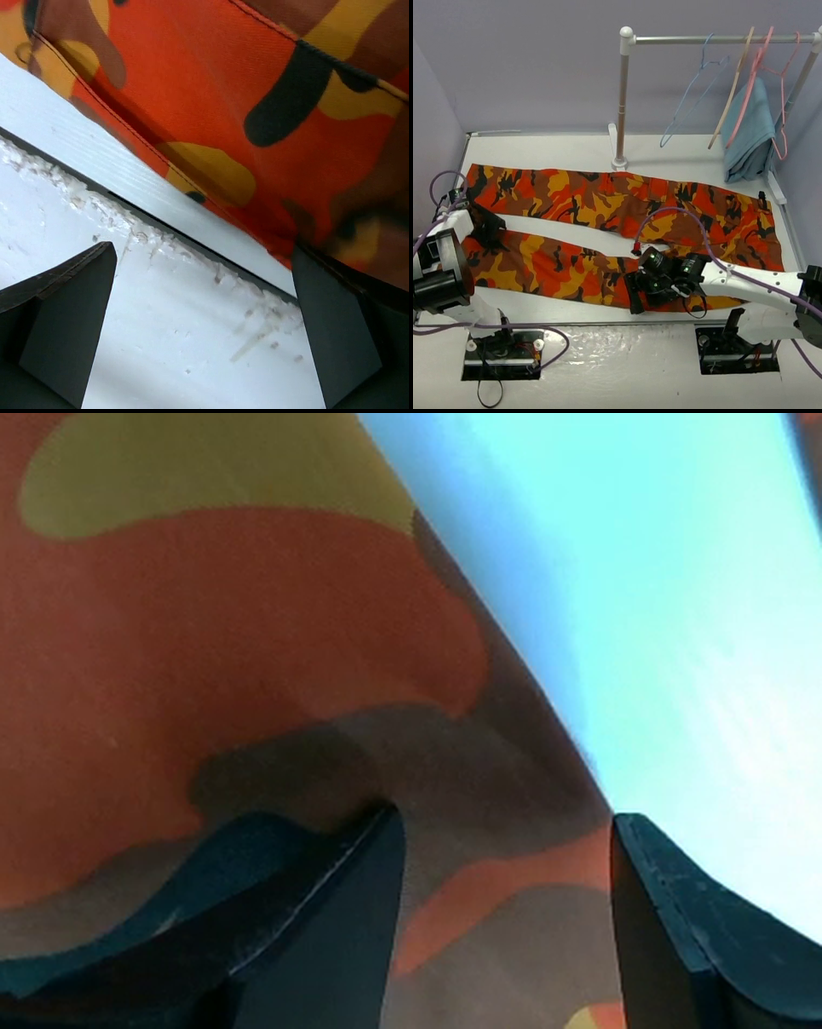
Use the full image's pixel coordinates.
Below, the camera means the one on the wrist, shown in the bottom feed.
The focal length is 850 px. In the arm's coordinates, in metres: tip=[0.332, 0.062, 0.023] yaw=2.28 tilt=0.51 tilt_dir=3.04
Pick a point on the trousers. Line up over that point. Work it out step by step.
Trousers: at (113, 632)
Spot straight below the gripper: (490, 801)
Offset right in the picture ≈ -0.054 m
Offset up in the picture ≈ 0.043 m
Picture right, in the arm's axes = (cos(yaw), sin(yaw)) = (cos(2.28), sin(2.28)) = (-0.651, 0.759)
Picture up, in the arm's axes = (-sin(yaw), cos(yaw)) = (-0.759, -0.651)
Move = offset right * picture right + offset up * picture up = -0.054 * (-0.651, 0.759) + 0.043 * (-0.759, -0.651) = (0.003, -0.069) m
New position = tip + move = (0.332, 0.062) + (0.003, -0.069) = (0.335, -0.007) m
Distance to move = sqrt(0.003^2 + (-0.069)^2) = 0.069 m
Lined up to begin with (within 0.02 m)? 0.069 >= 0.02, so no
